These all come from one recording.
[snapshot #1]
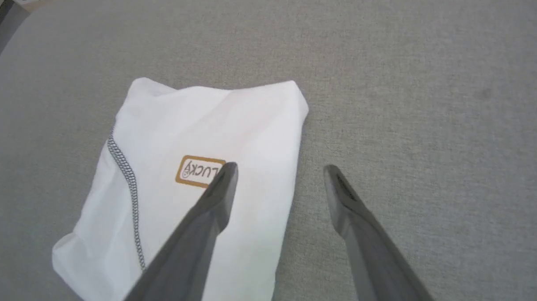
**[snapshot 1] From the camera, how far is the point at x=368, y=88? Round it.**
18 centimeters

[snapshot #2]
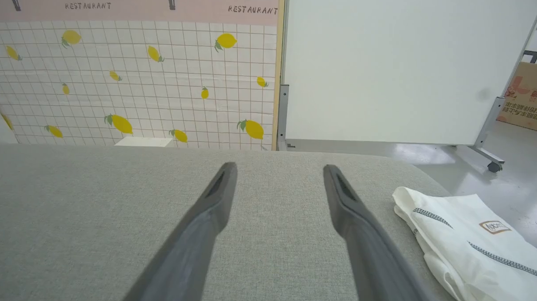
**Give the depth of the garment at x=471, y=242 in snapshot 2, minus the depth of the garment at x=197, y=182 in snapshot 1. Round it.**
7 centimeters

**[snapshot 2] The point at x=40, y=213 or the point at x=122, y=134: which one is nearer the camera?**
the point at x=40, y=213

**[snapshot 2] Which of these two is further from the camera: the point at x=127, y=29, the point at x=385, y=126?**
the point at x=385, y=126

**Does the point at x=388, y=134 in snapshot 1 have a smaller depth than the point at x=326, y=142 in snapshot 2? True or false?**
true

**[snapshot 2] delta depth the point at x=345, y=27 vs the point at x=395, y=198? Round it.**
61 centimeters

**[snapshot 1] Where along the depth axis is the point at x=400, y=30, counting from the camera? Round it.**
19 centimeters

